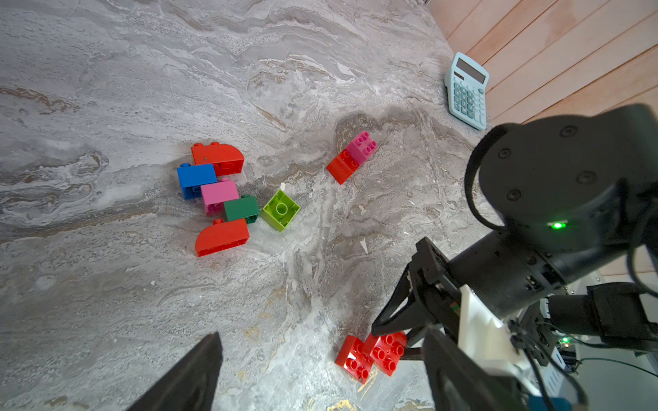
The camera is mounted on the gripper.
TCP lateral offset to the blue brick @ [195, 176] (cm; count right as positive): -12
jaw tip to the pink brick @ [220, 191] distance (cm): 18
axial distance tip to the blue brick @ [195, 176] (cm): 15
